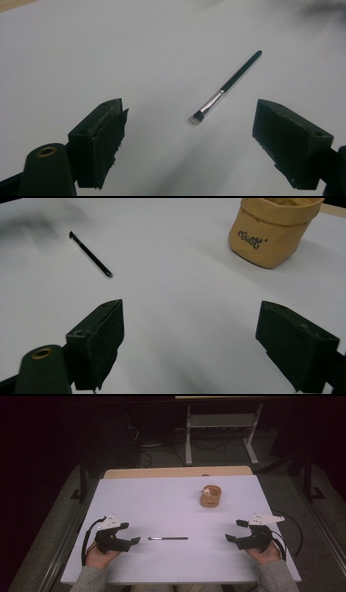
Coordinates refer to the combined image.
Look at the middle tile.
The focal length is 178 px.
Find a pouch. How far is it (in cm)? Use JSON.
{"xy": [272, 230], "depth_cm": 18.4}
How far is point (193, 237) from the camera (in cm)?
27.6
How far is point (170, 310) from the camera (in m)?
0.19
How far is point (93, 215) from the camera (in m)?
0.37
